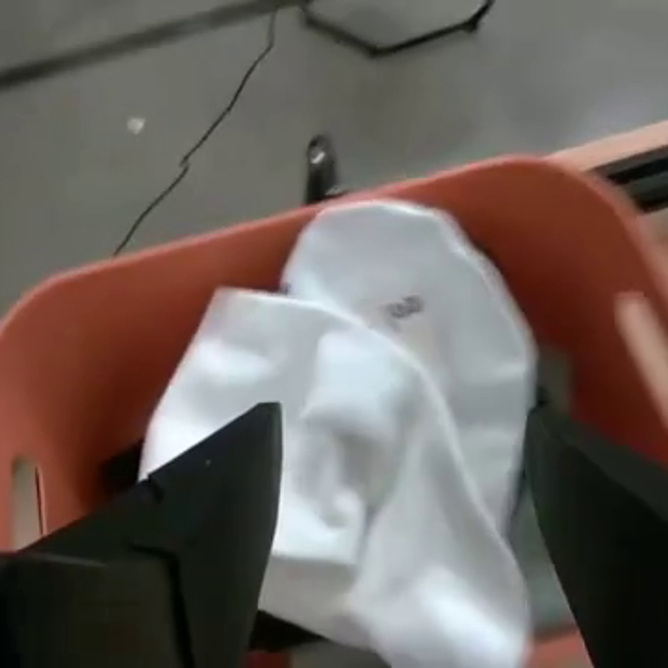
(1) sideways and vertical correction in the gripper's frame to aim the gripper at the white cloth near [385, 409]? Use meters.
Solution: 0.001 to the left, 0.021 down
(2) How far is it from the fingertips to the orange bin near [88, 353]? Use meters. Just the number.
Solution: 0.133
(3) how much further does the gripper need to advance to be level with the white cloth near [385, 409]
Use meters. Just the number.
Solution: 0.056
